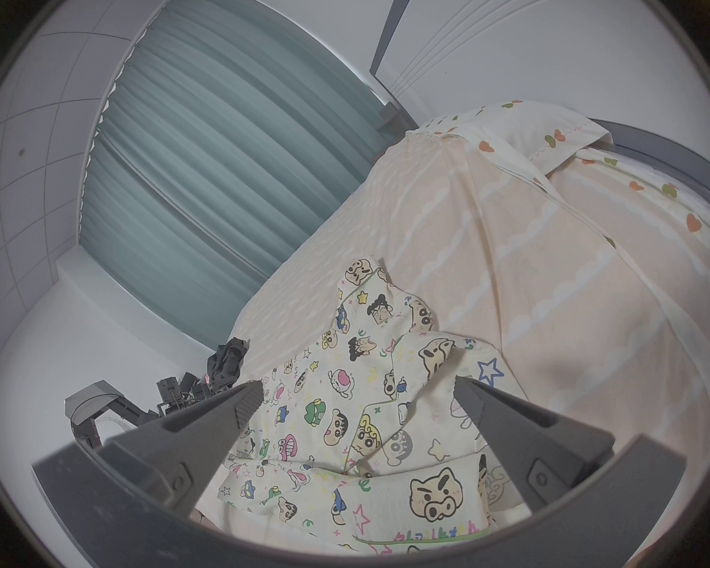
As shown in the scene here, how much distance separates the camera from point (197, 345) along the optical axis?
2225 mm

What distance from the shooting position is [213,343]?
7.511 ft

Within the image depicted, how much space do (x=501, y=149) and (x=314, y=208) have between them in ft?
4.831

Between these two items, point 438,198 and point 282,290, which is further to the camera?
point 282,290

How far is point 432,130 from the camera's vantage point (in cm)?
47.6

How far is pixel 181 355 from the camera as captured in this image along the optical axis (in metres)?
2.002

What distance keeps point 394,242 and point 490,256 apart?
18.5cm

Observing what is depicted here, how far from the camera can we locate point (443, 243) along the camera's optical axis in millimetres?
267

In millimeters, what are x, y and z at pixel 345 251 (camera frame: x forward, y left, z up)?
(617, 29, 101)

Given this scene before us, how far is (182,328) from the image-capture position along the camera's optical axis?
2.118 metres

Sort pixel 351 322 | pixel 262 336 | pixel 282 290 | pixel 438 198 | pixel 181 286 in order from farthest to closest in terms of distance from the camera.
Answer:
1. pixel 181 286
2. pixel 282 290
3. pixel 262 336
4. pixel 351 322
5. pixel 438 198

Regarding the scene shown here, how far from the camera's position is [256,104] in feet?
3.403

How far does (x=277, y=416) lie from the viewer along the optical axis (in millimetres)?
362

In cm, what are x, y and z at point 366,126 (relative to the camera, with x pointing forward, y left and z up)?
(123.4, -8.7, 112.8)

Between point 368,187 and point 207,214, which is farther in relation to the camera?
point 207,214

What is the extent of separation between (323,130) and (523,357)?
1617mm

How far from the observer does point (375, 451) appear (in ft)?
0.622

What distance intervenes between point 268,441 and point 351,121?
171.6cm

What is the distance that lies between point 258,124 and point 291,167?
40.8 centimetres

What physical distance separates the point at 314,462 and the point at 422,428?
0.584 feet

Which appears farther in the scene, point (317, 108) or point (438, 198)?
point (317, 108)

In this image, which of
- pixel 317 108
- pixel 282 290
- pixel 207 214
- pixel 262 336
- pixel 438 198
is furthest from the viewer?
pixel 207 214

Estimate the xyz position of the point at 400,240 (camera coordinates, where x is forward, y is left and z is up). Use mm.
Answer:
(347, -79, 77)
